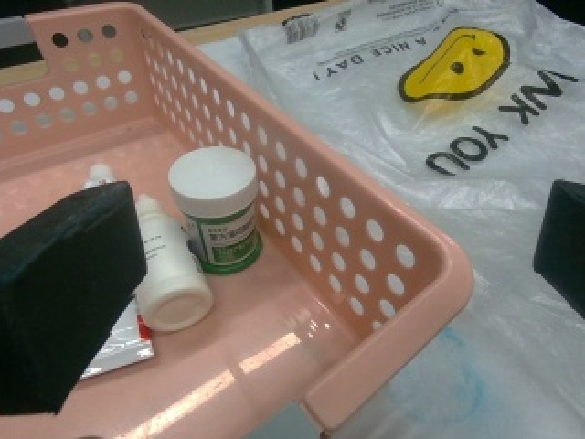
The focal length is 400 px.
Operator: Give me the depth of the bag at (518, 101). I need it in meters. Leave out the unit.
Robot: 0.327
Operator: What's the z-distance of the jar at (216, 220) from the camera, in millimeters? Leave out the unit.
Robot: 185
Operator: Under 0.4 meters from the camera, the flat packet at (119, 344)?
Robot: Yes
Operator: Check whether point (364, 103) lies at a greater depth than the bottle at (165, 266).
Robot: Yes
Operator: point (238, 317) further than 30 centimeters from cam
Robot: No
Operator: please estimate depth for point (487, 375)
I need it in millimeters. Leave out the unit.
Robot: 170
